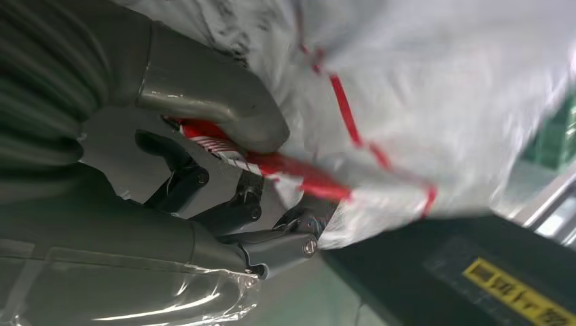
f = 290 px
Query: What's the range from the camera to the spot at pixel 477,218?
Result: Close to 0.273 meters.
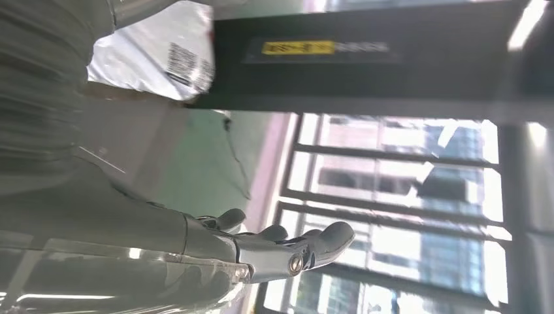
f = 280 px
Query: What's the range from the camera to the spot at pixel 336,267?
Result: Close to 2.185 meters.
